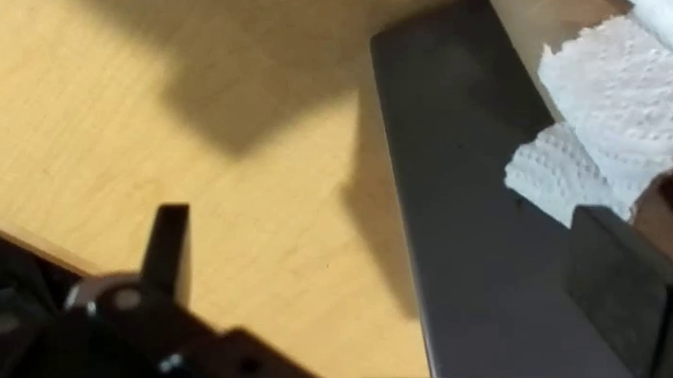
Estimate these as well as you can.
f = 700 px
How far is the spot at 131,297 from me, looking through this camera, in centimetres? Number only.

11.1

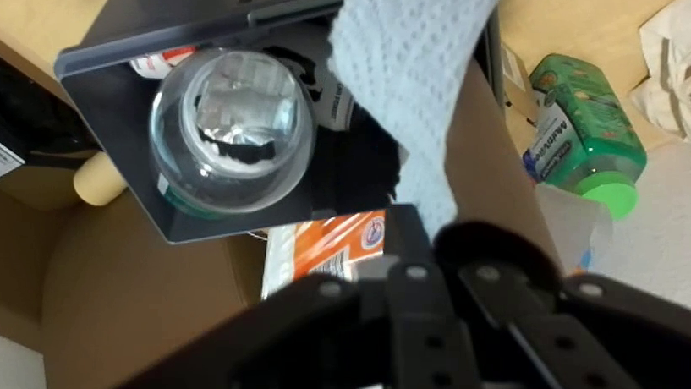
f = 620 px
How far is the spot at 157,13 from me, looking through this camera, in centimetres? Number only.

32.0

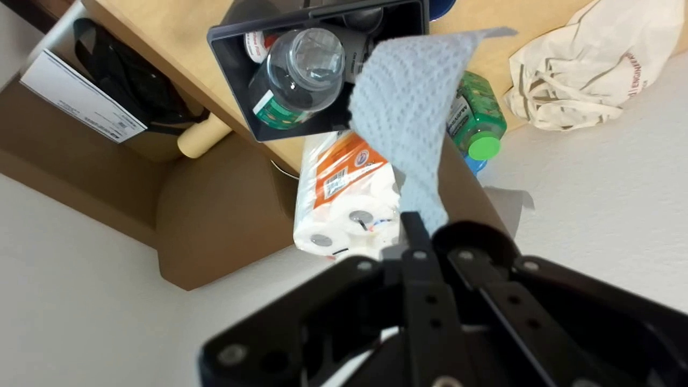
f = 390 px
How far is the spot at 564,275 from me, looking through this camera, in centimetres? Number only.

11.6

